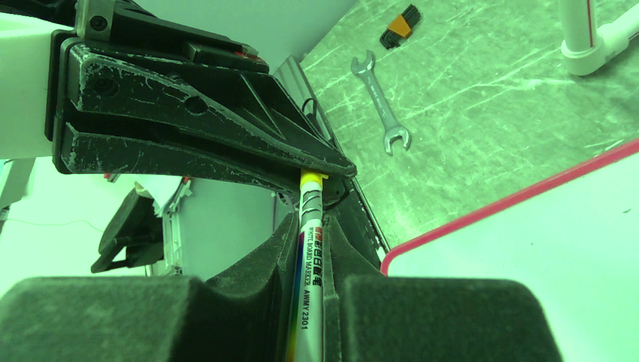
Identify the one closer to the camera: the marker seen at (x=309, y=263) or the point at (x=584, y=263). marker seen at (x=309, y=263)
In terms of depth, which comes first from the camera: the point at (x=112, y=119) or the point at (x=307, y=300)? point at (x=307, y=300)
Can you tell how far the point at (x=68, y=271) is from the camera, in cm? 219.1
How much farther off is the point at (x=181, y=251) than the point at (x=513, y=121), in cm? 42.4
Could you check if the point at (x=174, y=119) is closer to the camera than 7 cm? No
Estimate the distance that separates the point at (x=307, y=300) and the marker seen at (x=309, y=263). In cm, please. 1.5
